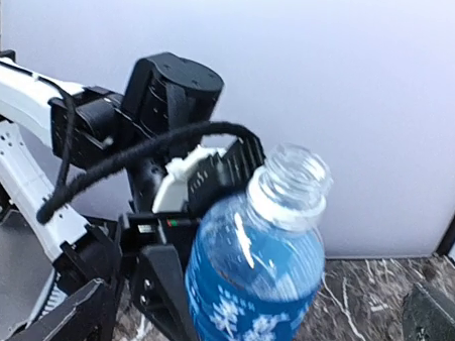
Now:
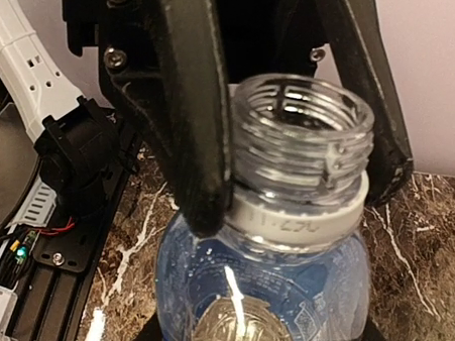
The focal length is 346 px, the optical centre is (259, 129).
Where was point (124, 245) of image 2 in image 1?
[127, 337]
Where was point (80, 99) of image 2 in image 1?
[87, 226]
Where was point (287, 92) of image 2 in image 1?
moved
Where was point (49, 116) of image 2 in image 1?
[65, 241]
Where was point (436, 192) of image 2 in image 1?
[389, 274]
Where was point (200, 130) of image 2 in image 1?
moved
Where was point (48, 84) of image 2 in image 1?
[61, 216]
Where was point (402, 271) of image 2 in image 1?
out of view
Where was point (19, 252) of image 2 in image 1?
out of view
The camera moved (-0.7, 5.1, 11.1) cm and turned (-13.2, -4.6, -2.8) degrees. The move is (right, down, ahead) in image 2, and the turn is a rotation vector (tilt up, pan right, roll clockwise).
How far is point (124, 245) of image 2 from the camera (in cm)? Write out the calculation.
Match in image 1: (127, 337)
Lens distortion: too large to triangulate
Depth by eye ≈ 37.7 cm
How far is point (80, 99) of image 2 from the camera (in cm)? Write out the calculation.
Match in image 1: (87, 226)
Lens distortion: too large to triangulate
Depth by eye ≈ 32.8 cm
